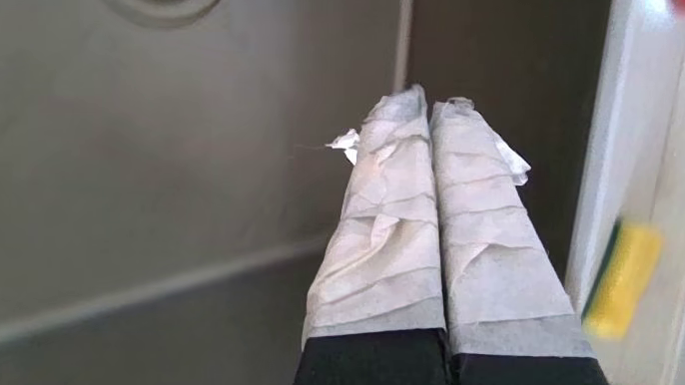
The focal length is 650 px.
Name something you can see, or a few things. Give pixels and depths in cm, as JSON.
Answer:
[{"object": "yellow sponge", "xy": [622, 280], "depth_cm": 54.9}]

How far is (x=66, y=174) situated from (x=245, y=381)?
20.1cm

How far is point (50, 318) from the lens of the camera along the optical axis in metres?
0.487

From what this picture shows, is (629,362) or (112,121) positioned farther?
(629,362)

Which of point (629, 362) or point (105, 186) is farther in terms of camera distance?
point (629, 362)

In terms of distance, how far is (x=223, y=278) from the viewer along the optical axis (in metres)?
0.579

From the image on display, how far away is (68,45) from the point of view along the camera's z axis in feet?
1.417

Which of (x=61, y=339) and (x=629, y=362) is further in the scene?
(x=629, y=362)

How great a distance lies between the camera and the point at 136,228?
0.511 m

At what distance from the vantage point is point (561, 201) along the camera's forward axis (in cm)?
53.0

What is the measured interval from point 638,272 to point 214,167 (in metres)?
0.373

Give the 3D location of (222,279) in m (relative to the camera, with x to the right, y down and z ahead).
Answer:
(-0.107, 0.076, 0.578)

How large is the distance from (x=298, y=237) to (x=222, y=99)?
16.6 centimetres

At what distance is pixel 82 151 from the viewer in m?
0.463

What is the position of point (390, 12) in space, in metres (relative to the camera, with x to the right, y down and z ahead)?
(0.044, -0.169, 0.595)

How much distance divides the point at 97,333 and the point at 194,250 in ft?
0.324

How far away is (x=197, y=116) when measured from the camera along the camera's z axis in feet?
1.676

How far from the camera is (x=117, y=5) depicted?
44.3 centimetres
